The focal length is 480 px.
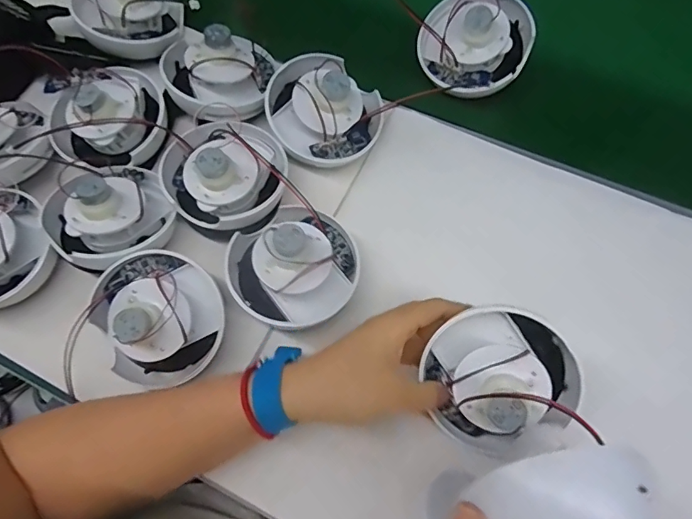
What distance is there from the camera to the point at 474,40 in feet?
1.46

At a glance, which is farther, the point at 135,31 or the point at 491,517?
the point at 135,31

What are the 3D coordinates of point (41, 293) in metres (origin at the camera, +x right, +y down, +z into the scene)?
(-0.276, 0.030, 0.433)

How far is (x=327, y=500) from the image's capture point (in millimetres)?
368

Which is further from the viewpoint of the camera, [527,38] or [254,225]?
[527,38]

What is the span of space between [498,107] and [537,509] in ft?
2.14

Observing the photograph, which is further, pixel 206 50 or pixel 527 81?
pixel 527 81

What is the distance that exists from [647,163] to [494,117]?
25.2 cm

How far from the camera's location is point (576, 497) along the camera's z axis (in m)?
0.23

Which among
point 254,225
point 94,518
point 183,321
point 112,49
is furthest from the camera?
point 112,49

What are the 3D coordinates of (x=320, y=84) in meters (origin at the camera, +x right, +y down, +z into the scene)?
(-0.022, -0.149, 0.407)

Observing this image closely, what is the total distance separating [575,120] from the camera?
77.0 cm

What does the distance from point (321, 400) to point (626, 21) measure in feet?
2.34

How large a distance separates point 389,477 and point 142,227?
0.29 meters

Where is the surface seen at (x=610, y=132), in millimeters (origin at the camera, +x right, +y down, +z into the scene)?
(424, -203, 767)

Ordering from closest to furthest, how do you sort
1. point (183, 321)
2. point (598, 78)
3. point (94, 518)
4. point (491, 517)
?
point (491, 517), point (94, 518), point (183, 321), point (598, 78)

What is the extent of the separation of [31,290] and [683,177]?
869mm

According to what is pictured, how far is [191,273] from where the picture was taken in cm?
39.5

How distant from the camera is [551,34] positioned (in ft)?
2.32

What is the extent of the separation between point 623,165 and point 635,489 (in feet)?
2.21

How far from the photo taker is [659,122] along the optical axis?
741mm

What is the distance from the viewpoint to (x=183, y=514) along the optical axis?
1.271 ft

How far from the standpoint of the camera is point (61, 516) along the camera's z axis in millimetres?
290
